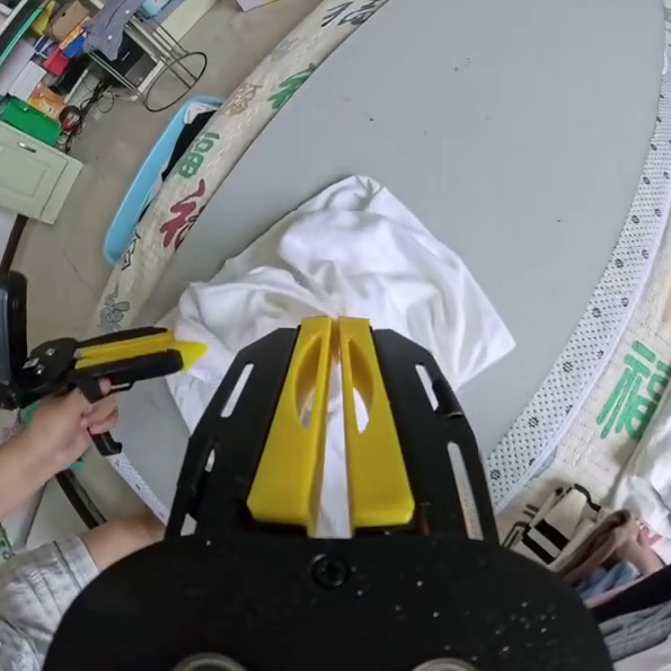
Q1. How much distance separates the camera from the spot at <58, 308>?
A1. 1.193 m.

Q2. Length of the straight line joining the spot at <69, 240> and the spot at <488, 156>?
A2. 1.771 m.

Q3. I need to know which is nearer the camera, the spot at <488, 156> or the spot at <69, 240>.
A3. The spot at <488, 156>.

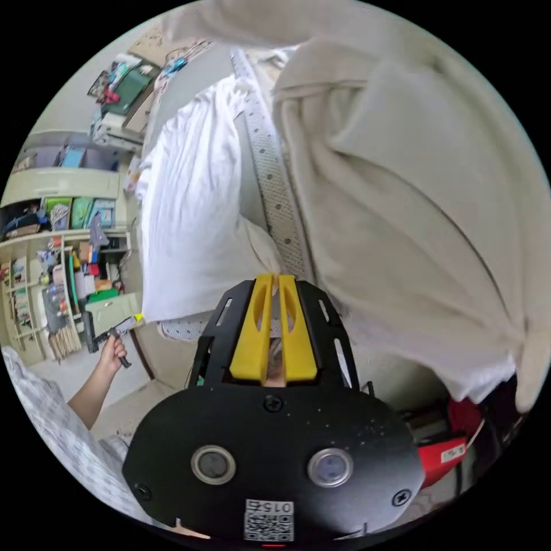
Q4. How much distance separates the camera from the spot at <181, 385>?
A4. 1.424 m.

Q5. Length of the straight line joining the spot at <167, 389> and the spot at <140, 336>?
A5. 0.797 m.

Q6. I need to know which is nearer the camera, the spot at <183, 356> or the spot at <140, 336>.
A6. The spot at <183, 356>.

